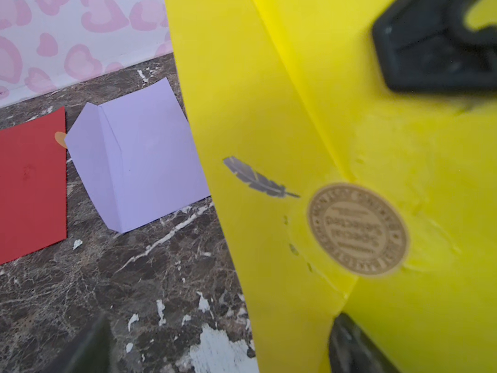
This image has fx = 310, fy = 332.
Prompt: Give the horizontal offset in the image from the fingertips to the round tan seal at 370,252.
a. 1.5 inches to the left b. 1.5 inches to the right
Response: b.

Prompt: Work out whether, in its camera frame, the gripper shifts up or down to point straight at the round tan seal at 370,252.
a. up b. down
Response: a.

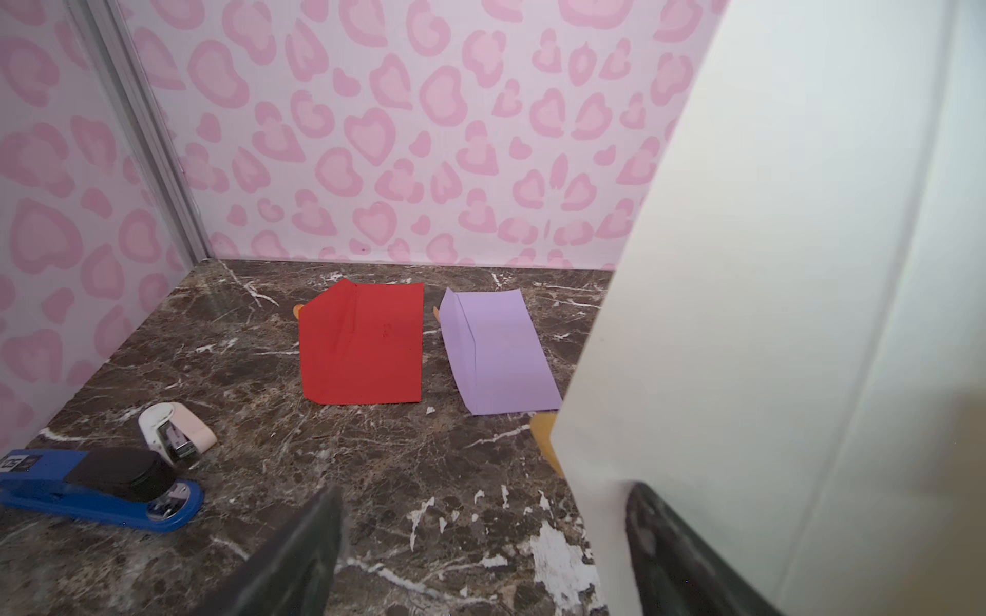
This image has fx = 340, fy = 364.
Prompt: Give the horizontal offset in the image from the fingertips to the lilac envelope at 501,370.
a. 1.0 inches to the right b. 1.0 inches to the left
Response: a.

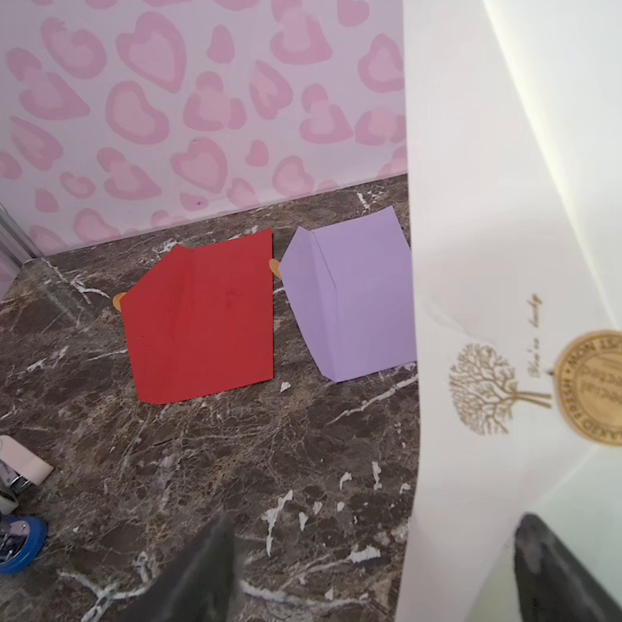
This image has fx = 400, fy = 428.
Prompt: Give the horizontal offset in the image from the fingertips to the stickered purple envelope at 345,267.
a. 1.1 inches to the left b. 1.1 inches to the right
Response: a.

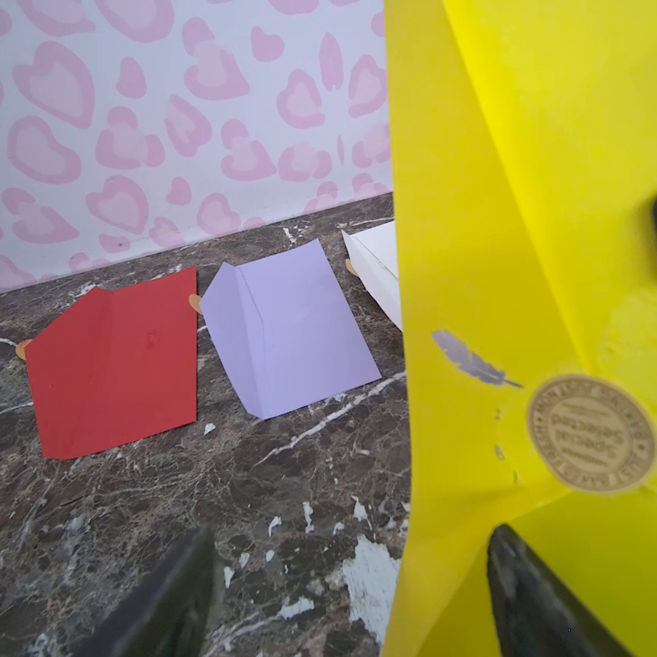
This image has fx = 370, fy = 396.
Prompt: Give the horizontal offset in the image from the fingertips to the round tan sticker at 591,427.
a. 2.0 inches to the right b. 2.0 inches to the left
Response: a.

